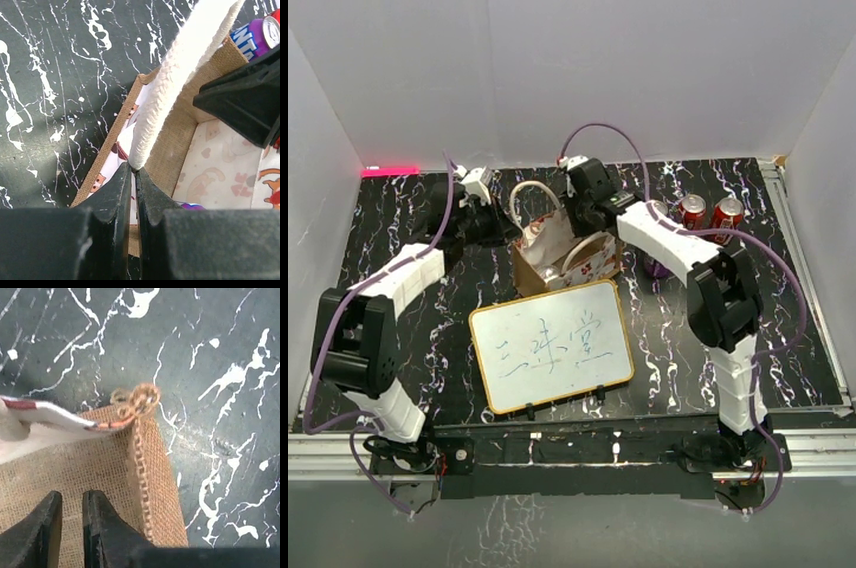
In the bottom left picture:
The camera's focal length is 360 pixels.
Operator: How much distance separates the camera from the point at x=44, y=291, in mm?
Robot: 241
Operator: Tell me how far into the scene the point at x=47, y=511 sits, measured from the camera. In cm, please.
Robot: 12.1
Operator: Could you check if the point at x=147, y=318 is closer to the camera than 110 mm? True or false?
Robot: False
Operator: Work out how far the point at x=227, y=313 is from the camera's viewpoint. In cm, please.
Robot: 25.4
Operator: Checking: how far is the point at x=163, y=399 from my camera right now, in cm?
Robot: 25.2
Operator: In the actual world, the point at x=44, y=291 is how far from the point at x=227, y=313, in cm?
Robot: 12.2
